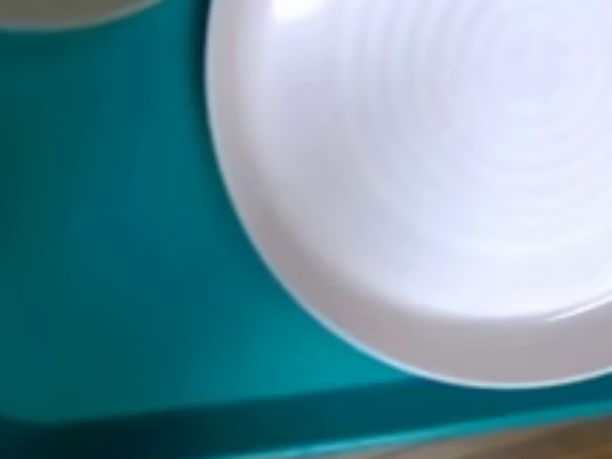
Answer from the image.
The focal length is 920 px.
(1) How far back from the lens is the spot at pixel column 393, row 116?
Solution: I'd say 258 mm.
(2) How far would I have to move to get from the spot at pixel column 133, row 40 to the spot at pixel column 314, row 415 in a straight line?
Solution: It comes to 123 mm.
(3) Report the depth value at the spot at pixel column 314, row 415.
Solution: Roughly 281 mm.
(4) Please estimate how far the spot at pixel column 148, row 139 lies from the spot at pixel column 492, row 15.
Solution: Just about 101 mm.
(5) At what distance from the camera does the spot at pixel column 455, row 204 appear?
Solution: About 268 mm from the camera.
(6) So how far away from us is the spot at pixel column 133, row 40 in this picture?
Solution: Depth: 248 mm.
